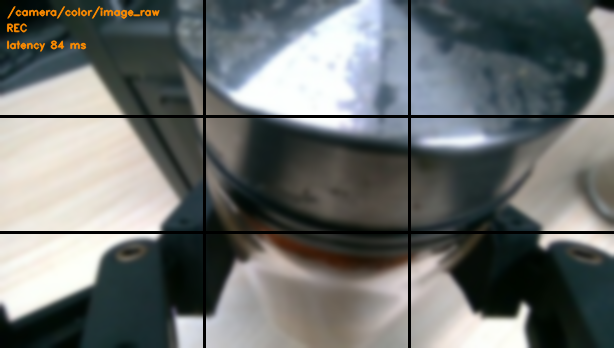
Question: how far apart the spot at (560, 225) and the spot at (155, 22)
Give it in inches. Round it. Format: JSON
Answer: {"estimate_in": 10}

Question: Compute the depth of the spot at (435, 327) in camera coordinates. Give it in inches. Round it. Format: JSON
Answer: {"estimate_in": 7}

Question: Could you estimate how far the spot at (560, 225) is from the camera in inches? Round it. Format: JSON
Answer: {"estimate_in": 8}

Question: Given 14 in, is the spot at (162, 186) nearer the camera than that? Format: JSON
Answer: {"estimate": true}

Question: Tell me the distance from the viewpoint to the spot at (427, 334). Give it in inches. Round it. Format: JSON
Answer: {"estimate_in": 7}

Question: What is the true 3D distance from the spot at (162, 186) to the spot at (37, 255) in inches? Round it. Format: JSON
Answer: {"estimate_in": 4}

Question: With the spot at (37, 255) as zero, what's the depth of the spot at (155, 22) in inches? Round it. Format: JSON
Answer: {"estimate_in": -4}

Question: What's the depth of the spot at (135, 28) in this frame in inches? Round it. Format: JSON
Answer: {"estimate_in": 5}

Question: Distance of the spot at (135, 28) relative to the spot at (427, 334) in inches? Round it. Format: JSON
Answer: {"estimate_in": 8}

